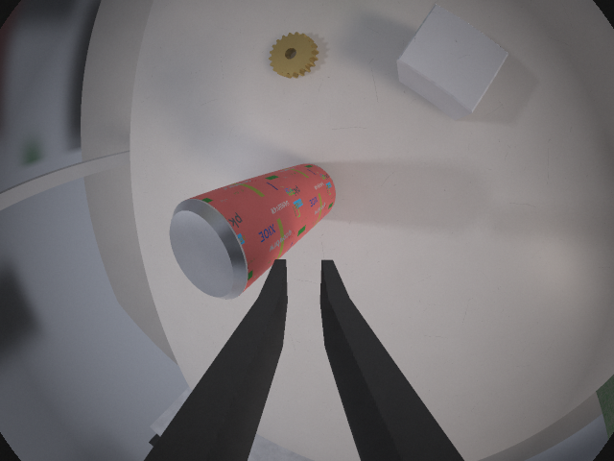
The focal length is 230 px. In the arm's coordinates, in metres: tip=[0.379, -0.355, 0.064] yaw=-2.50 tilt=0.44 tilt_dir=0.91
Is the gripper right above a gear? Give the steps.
Gear: at (299, 60)
Spot straight below the gripper: (359, 207)
Error right in the image: about -0.054 m
Error up in the image: about 0.129 m
Image right, in the arm's axes = (cos(yaw), sin(yaw)) = (cos(-2.50), sin(-2.50)) = (-0.801, -0.598)
Image up, in the arm's axes = (-sin(yaw), cos(yaw)) = (0.598, -0.801)
Move = error right * image right + error up * image up = -0.054 * (-0.801, -0.598) + 0.129 * (0.598, -0.801) = (0.120, -0.071) m
Goal = tip + move = (0.379, -0.355) + (0.120, -0.071) = (0.499, -0.426) m
Distance to move = sqrt(0.120^2 + (-0.071)^2) = 0.139 m
Lined up (within 0.02 m)? 0.139 >= 0.02, so no
